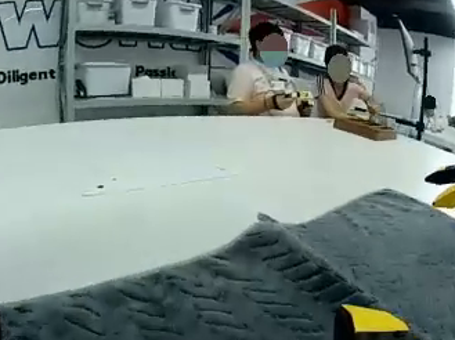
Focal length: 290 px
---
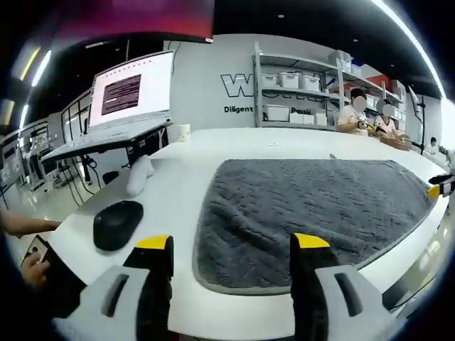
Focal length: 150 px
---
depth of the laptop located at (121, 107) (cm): 35.2
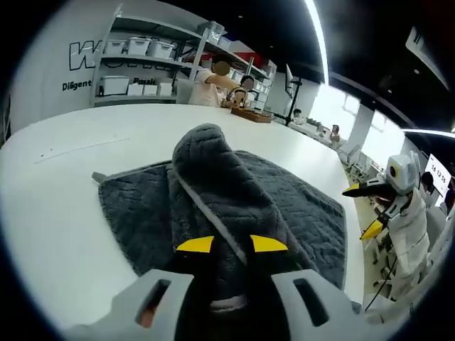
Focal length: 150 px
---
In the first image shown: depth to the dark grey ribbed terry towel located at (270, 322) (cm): 19.9
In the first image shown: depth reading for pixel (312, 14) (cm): 310.1
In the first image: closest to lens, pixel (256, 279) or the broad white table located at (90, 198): pixel (256, 279)
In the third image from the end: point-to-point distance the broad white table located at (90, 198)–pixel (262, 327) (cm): 28.1
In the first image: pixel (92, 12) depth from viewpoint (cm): 178.7
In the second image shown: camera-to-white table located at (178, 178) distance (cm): 32.0
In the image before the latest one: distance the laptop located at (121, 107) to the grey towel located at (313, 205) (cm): 55.5
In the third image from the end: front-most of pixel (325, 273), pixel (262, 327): pixel (262, 327)
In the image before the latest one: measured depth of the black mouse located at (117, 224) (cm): 13.8
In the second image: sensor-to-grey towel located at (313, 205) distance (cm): 19.8
